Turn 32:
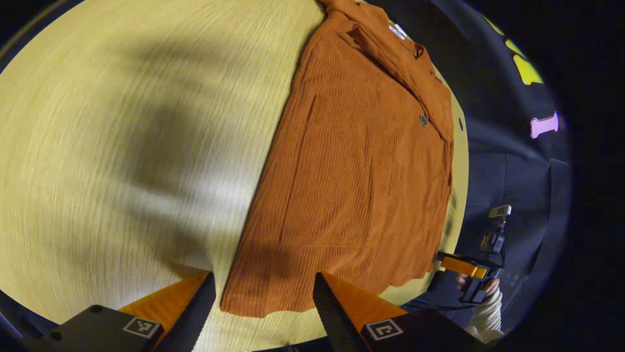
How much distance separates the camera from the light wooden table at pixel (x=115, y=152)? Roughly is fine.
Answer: It's roughly 10 centimeters from the lens.
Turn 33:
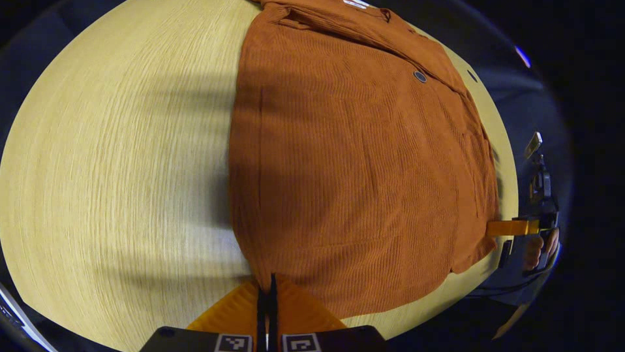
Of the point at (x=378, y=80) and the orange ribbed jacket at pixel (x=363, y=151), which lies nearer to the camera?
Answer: The orange ribbed jacket at pixel (x=363, y=151) is closer.
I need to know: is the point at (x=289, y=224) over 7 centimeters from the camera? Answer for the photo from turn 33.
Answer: Yes.
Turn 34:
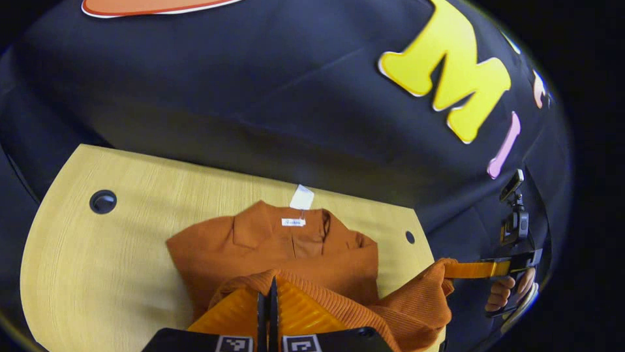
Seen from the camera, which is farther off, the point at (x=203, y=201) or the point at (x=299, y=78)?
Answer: That would be the point at (x=203, y=201).
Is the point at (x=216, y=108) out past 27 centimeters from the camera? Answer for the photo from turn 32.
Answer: No.
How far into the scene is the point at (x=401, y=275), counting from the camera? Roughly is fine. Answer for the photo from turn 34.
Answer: It's 56 centimeters away.
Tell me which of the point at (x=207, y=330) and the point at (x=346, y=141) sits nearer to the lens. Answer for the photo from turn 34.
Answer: The point at (x=207, y=330), it seems.
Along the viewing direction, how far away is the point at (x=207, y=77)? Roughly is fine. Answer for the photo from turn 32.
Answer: About 14 centimeters.
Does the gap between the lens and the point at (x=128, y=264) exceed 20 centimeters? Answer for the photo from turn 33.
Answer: No.
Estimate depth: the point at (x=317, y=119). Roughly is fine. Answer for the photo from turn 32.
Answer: It's about 19 centimeters away.
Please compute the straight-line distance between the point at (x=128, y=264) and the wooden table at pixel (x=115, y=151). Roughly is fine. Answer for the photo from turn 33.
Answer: approx 11 centimeters
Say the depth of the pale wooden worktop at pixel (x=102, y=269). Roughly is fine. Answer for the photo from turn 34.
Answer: Roughly 19 centimeters.
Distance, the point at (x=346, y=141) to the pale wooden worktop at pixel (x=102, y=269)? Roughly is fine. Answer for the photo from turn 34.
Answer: ~53 centimeters
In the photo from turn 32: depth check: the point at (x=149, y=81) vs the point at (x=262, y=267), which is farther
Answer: The point at (x=262, y=267).
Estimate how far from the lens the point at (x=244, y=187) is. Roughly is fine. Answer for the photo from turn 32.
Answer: It's about 16 centimeters away.
